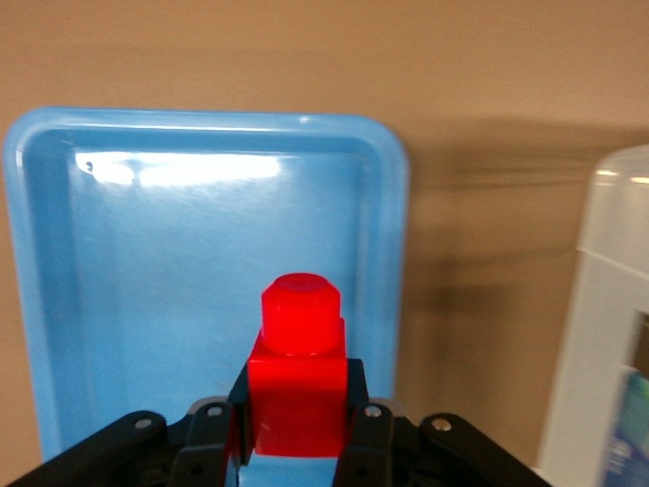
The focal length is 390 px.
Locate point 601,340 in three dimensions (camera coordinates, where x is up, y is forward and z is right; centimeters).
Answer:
(-6.6, 27.7, 19.5)

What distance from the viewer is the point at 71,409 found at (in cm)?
29.8

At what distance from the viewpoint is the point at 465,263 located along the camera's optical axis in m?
0.290

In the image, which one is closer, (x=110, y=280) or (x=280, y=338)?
(x=280, y=338)

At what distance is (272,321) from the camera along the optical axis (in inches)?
4.88

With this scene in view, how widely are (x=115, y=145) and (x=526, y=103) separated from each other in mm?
283

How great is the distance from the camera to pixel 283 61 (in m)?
0.261

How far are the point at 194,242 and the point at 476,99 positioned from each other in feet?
0.728

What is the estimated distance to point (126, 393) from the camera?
1.025 feet

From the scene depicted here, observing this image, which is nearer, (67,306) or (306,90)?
(306,90)

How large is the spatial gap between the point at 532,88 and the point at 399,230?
13.3cm

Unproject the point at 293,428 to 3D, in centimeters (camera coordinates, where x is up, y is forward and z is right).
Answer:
(-5.8, 12.5, -1.1)

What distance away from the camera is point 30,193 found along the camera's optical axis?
25.5cm

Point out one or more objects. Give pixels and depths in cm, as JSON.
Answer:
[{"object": "tray", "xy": [153, 255], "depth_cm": 28.9}, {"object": "red block", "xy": [299, 376], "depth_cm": 12.2}]

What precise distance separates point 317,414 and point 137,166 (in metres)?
0.228

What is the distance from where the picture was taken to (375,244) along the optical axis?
273 millimetres

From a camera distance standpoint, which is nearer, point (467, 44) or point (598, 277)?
point (467, 44)

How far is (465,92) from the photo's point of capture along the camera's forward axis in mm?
265
